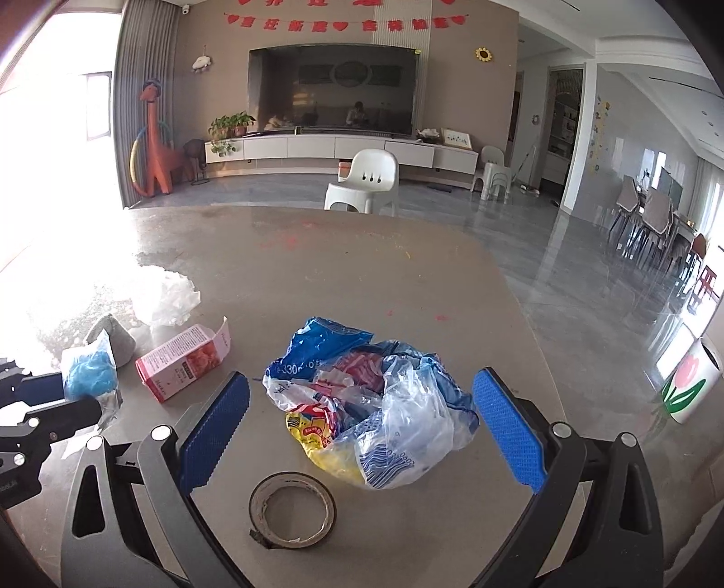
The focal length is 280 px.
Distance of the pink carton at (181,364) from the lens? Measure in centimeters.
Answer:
17.7 centimeters
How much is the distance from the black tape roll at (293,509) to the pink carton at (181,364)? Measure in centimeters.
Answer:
13.3 centimeters
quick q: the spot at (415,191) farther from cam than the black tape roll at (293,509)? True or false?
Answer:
true
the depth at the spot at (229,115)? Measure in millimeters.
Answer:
2125 millimeters
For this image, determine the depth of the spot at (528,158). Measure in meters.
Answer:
3.328 meters
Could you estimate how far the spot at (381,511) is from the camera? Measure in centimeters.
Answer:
13.1 centimeters
